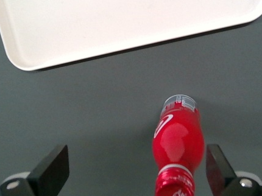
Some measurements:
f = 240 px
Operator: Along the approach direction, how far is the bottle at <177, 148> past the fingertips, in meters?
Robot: Around 0.043 metres to go.
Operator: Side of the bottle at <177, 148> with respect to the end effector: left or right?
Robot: Hmm, right.
